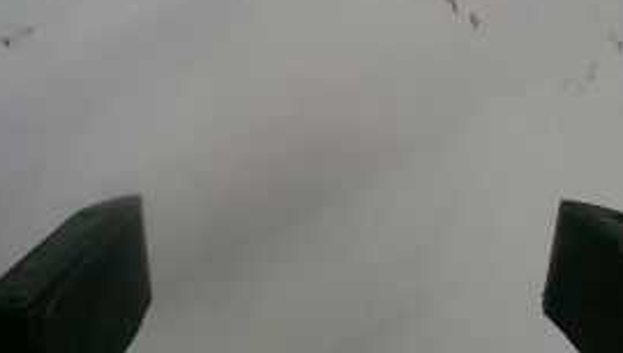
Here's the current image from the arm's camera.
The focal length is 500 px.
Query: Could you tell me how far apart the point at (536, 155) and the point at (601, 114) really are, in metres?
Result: About 0.027 metres apart.
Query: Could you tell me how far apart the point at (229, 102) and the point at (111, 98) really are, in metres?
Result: About 0.038 metres apart.
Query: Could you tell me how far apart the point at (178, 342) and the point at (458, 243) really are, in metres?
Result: About 0.106 metres apart.
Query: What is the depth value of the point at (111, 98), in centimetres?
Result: Around 16.2 centimetres.
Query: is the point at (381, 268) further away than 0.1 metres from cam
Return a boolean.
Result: true
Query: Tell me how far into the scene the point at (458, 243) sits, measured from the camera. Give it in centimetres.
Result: Depth: 18.0 centimetres.
